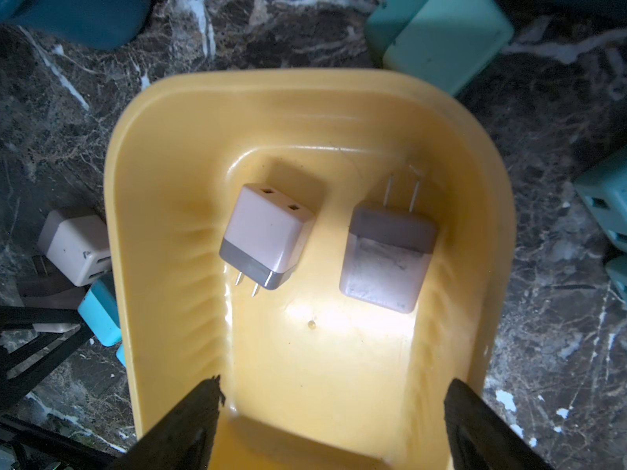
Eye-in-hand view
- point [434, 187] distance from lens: 13.3 cm
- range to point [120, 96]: 19.6 cm
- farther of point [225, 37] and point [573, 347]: point [225, 37]
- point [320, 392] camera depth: 18.6 cm
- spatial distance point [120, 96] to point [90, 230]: 9.3 cm
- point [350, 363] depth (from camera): 17.5 cm
